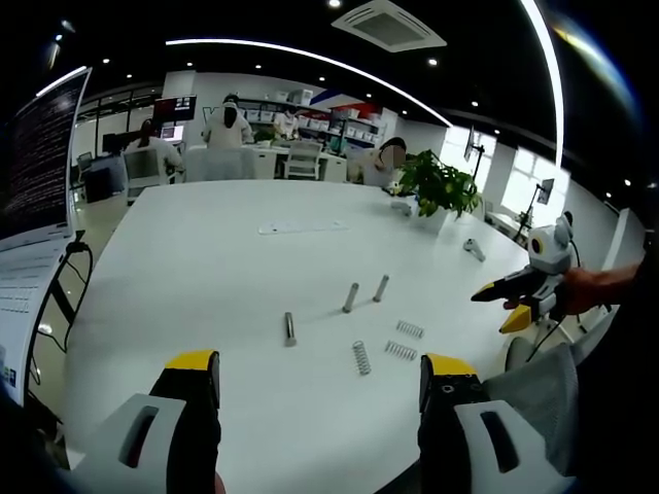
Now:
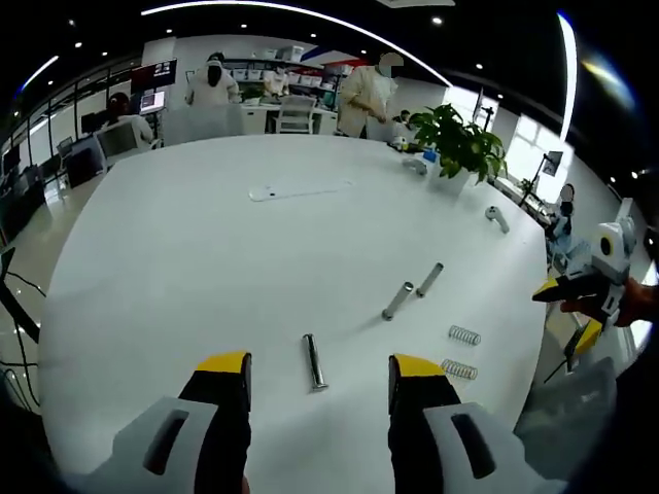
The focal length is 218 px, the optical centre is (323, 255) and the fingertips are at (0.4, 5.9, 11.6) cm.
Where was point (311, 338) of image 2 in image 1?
[290, 315]
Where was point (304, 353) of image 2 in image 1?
[283, 324]
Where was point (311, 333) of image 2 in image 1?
[290, 312]
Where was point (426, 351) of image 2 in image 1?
[375, 335]
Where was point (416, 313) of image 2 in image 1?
[371, 311]
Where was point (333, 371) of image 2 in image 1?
[302, 336]
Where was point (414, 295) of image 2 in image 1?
[371, 300]
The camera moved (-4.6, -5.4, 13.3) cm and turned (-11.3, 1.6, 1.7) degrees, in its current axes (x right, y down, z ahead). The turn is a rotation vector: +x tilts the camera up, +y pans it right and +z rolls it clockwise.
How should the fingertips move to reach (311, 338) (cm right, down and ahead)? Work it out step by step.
Same point in image 1: (290, 315)
Lens distortion: small
With the camera's turn undone = (290, 315) rotated by (11.3, -1.6, -1.7) degrees = (286, 272)
Shift in y = 272 − 338 = -66 px
Pixels from centre = 272 − 255 = 17 px
Depth = (focal length × move down − pixels from centre × move ahead) ÷ shift = (218 × (-5.4) − 17 × 13.3) ÷ (-66) = (-1177.2 − 226.1) ÷ (-66) = -1403.3 ÷ (-66) = 21.3 cm
Right of the camera ≈ -1.3 cm
Down from the camera ≈ 8.5 cm
Offset = (right, down, depth) − fingertips = (-1.3, 8.5, 21.3) − (0.4, 5.9, 11.6) = (-1.7, 2.6, 9.7) cm
Is that point where the fingertips would close? no
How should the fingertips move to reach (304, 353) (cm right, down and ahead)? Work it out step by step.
Same point in image 1: (283, 324)
Lens distortion: small
With the camera's turn undone = (283, 324) rotated by (11.3, -1.6, -1.7) degrees = (280, 280)
Shift in y = 280 − 353 = -73 px
Pixels from centre = 280 − 255 = 25 px
Depth = (focal length × move down − pixels from centre × move ahead) ÷ shift = (218 × (-5.4) − 25 × 13.3) ÷ (-73) = (-1177.2 − 332.5) ÷ (-73) = -1509.7 ÷ (-73) = 20.7 cm
Right of the camera ≈ -2.0 cm
Down from the camera ≈ 10.0 cm
Offset = (right, down, depth) − fingertips = (-2.0, 10.0, 20.7) − (0.4, 5.9, 11.6) = (-2.4, 4.1, 9.1) cm
Is that point where the fingertips would close? no
